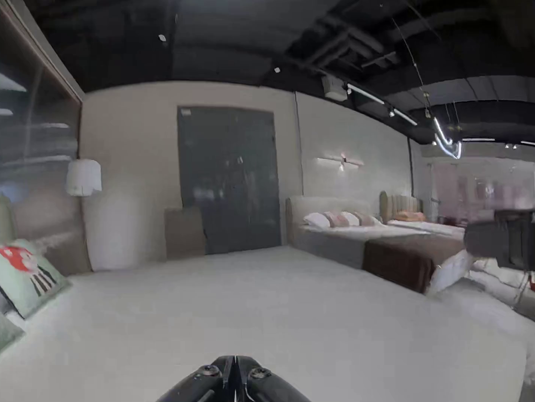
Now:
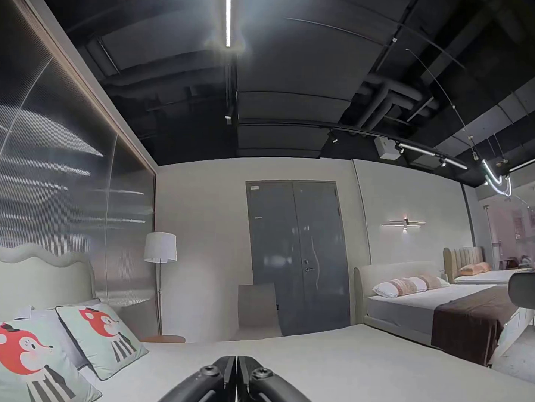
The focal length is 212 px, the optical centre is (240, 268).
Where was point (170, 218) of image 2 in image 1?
[95, 146]
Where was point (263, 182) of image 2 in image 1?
[196, 107]
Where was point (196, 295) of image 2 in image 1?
[123, 226]
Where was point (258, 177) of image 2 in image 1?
[191, 101]
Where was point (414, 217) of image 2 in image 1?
[353, 157]
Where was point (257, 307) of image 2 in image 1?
[183, 231]
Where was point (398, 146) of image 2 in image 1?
[346, 86]
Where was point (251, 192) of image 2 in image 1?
[182, 117]
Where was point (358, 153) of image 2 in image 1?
[302, 87]
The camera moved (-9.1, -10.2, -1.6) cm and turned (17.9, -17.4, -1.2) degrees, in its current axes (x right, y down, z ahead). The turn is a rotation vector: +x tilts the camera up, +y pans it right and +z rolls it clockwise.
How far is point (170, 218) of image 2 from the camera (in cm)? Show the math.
Match in image 1: (95, 146)
Lens distortion: too large to triangulate
Estimated depth: about 292.7 cm
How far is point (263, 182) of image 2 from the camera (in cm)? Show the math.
Match in image 1: (196, 107)
Lens distortion: too large to triangulate
Estimated depth: about 300.2 cm
